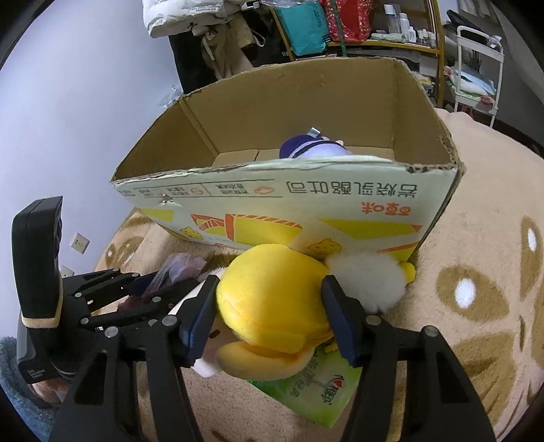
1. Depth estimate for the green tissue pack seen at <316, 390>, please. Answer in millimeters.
96 mm.
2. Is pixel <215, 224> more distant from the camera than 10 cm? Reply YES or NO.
YES.
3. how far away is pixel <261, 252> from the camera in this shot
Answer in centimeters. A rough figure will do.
12 cm.
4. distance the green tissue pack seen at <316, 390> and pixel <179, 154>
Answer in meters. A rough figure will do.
0.27 m.
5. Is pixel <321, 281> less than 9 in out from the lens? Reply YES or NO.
YES.
